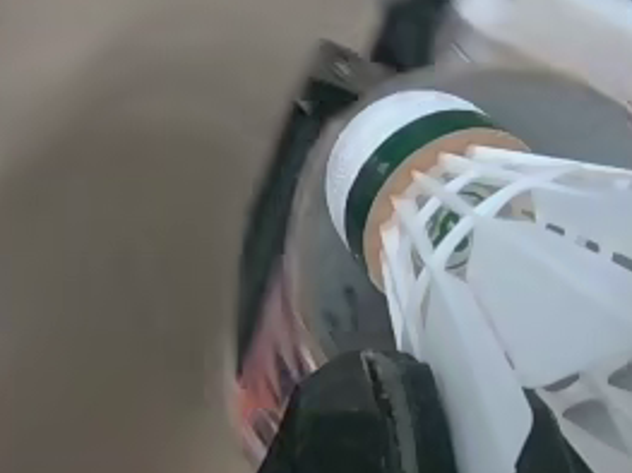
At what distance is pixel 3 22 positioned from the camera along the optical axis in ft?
1.200

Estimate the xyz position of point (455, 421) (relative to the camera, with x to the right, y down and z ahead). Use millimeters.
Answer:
(11, 15, 74)

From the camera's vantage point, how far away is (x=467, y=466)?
0.068 metres

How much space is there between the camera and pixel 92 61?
0.360 metres

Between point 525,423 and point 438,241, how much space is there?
31mm

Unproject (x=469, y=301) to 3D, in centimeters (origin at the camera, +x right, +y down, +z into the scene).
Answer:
(1.5, 0.6, 9.1)

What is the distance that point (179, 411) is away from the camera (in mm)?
262

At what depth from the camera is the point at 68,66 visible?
0.356 m

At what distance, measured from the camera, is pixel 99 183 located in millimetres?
318

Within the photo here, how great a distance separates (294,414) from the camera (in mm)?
72

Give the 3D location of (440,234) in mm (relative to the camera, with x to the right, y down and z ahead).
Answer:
(13, 0, 99)

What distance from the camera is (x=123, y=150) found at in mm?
331

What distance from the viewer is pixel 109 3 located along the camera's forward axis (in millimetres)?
386
